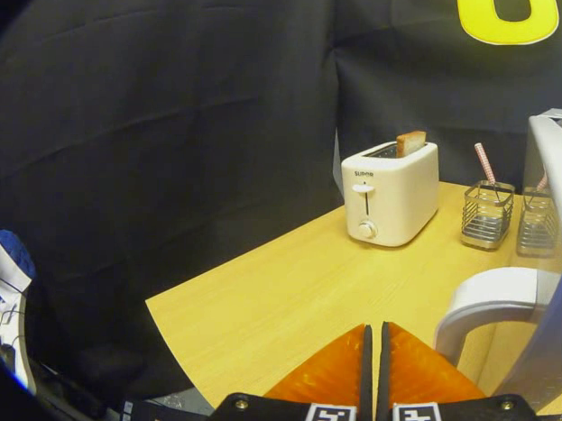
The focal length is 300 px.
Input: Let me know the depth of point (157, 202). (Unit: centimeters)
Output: 75.8 cm
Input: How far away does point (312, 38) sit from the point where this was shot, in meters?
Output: 0.834 m
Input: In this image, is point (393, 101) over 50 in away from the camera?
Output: no
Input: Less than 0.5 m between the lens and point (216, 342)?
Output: yes
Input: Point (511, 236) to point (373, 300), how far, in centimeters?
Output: 28.7 cm
